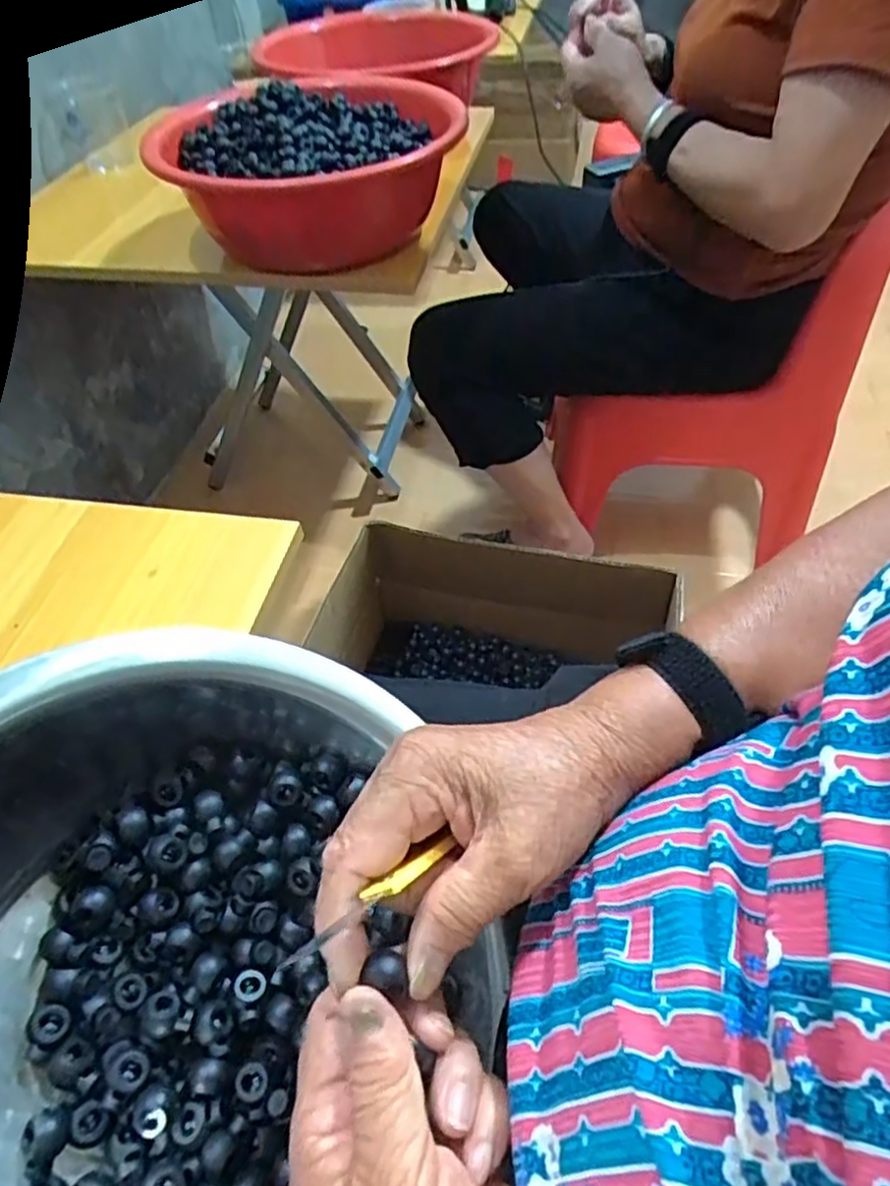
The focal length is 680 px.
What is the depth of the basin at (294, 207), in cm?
75.3
